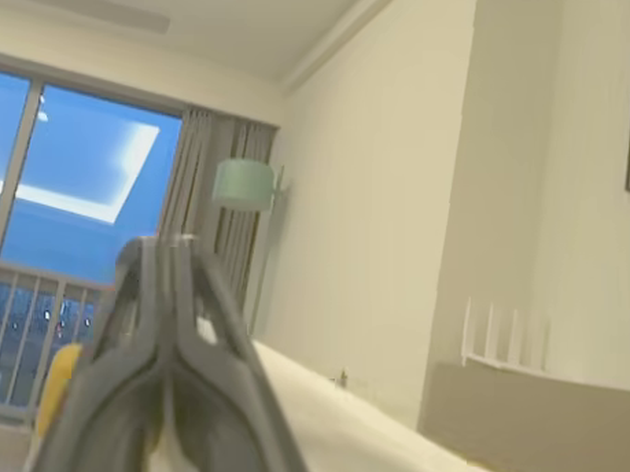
quick check: the spot at (242,41) or the spot at (523,275) closer to cam? The spot at (523,275) is the nearer one.
Looking at this photo, is the spot at (538,394) farther from the camera than the spot at (371,142)? Answer yes or no. No.
From the camera's viewpoint, is the spot at (276,83) closer in than the spot at (297,310)? Answer yes or no. No.
How far off is the spot at (26,122) from whoever took this picture? Round it. Roughly 3.2 meters.
how far the spot at (538,394) from the spot at (242,41)
Round it. Estimated: 2.3 meters.
Determine the distance from the spot at (523,275) to the spot at (297,310). Round it. The distance is about 1.0 meters.
